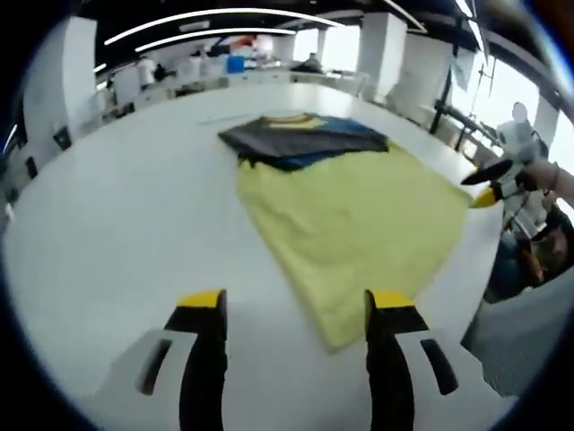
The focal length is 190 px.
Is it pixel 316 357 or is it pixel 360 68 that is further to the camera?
pixel 360 68

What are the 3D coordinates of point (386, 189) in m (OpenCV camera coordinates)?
(0.124, -0.029, 0.236)

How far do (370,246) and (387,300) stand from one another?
0.084m

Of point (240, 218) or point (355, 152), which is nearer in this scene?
point (240, 218)

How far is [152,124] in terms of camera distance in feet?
1.361

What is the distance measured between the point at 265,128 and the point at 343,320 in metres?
0.348

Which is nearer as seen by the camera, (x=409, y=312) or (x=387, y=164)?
(x=409, y=312)

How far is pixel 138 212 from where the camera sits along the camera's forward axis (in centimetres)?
17.3

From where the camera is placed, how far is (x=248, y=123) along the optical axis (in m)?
0.370

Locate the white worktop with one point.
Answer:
[117, 224]

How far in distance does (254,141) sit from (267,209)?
0.538 ft

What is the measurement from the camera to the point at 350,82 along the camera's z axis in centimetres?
205.2

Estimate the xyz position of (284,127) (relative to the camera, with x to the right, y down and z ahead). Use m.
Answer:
(-0.019, -0.171, 0.360)

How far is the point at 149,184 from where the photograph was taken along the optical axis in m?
0.211

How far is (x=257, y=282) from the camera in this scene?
0.137 meters

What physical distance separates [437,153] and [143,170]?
2.202 feet

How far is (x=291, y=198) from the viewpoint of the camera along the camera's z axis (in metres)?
0.205

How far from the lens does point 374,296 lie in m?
0.093
